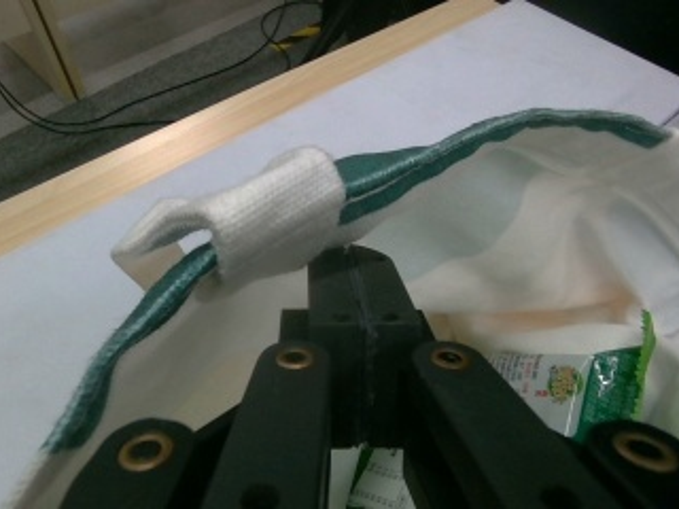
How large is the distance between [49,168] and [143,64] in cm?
51.8

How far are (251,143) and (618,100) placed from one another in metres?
0.37

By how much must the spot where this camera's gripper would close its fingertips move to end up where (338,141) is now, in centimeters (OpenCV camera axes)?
(-0.2, -10.8, 29.4)

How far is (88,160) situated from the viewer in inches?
47.50

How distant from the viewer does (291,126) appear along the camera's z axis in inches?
16.21

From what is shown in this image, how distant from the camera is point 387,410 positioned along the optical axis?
0.08 m

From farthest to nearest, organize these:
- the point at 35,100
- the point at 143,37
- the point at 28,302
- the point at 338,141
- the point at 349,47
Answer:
the point at 143,37
the point at 35,100
the point at 349,47
the point at 338,141
the point at 28,302

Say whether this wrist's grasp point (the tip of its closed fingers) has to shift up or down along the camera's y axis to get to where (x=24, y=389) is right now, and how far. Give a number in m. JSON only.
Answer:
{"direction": "down", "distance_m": 0.073}

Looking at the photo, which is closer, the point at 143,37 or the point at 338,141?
the point at 338,141

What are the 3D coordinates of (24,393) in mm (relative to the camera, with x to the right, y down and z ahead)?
(-187, 83, 257)

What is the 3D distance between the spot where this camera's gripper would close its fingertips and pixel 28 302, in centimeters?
27.3

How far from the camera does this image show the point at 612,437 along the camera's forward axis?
6.1 centimetres

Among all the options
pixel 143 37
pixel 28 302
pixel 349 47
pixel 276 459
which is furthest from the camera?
pixel 143 37

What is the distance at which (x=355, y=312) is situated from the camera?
0.08 m

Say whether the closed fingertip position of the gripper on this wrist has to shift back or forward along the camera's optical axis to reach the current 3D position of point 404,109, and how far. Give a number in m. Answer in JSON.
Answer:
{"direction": "forward", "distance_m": 0.328}

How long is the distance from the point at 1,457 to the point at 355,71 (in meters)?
0.44

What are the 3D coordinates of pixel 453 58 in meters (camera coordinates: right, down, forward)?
(0.119, -0.208, 0.497)

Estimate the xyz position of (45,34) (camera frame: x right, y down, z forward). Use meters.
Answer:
(-0.799, -0.598, 1.181)

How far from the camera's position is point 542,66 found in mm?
504

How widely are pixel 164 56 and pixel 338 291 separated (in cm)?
168.2

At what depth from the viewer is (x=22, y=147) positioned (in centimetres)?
119.7

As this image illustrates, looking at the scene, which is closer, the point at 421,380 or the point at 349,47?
the point at 421,380

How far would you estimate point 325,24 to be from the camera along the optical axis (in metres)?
1.53

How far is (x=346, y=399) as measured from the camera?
0.264ft

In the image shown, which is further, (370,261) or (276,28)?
(276,28)

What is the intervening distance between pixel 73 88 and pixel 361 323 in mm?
1560

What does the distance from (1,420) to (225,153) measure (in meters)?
0.25
